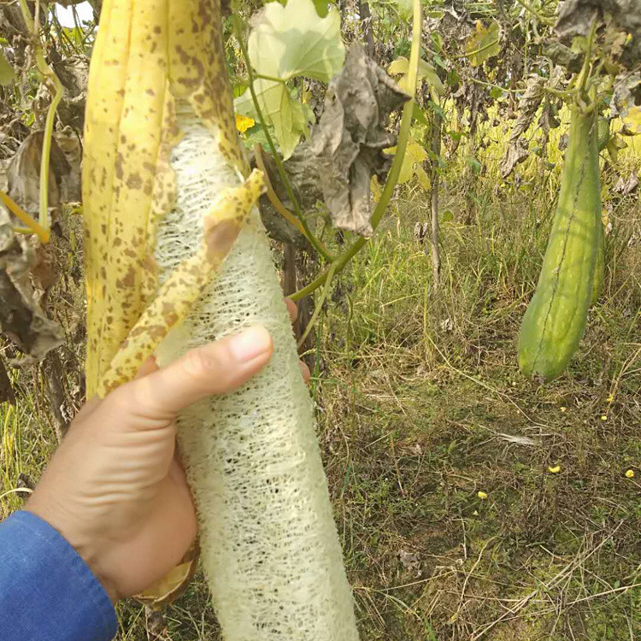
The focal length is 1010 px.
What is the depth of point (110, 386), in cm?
74.9
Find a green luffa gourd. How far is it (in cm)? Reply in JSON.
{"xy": [567, 259], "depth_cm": 121.3}
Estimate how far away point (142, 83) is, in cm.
67.4
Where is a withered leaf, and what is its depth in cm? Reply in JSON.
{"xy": [354, 138], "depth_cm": 73.5}
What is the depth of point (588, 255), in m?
1.210
